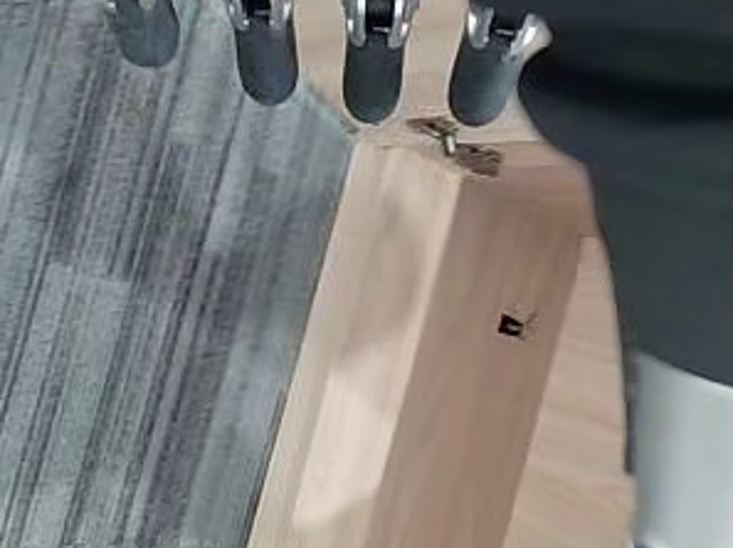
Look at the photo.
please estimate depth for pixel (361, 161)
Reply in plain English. The z-distance from the camera to pixel (361, 161) is 30.4 in.
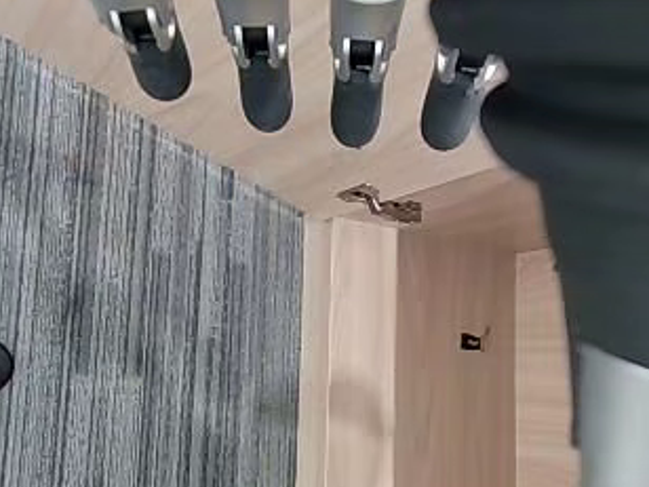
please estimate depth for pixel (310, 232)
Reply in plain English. The z-distance from the camera to pixel (310, 232) is 31.5 in.
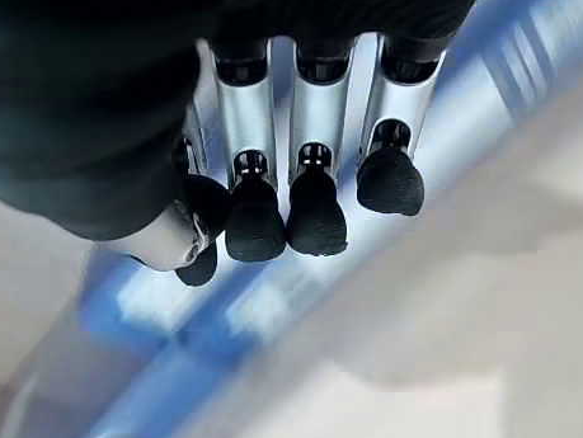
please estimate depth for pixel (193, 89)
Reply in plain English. The z-distance from the camera to pixel (193, 89) is 2.5 in.
